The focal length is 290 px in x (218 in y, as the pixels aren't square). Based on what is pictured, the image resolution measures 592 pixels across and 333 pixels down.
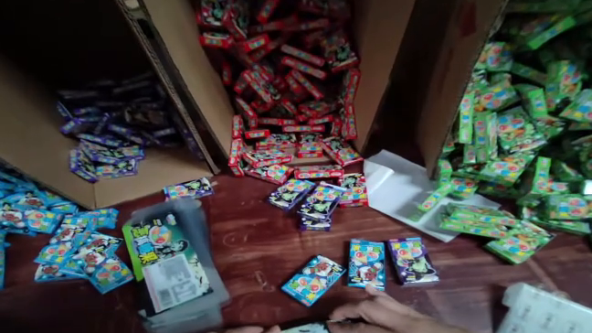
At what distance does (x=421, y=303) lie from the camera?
1.129 feet

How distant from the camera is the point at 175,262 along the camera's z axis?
377 mm

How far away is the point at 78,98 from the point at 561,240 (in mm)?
925

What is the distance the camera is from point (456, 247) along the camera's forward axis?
41.4 cm

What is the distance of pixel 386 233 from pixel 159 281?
0.335 m

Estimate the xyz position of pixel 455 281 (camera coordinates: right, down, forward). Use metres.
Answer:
(0.212, 0.204, 0.370)

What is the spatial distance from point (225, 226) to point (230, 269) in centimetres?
9.5

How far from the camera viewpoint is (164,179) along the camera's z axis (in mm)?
565

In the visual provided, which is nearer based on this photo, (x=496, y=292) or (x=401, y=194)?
(x=496, y=292)

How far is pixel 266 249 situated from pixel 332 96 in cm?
40.0

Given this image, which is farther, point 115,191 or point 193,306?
point 115,191

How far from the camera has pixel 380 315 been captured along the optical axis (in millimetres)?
256

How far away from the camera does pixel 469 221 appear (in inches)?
16.22

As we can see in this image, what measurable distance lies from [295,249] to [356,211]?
0.129m

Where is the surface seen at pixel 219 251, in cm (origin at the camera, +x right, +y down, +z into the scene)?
(-11.6, 17.0, 41.8)

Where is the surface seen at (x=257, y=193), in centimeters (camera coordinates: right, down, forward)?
(-6.8, 6.6, 51.4)

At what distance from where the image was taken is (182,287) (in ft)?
1.140

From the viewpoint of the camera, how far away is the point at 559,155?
0.487 m

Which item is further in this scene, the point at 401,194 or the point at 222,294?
the point at 401,194

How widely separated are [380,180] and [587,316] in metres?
0.320

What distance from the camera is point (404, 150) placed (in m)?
0.652
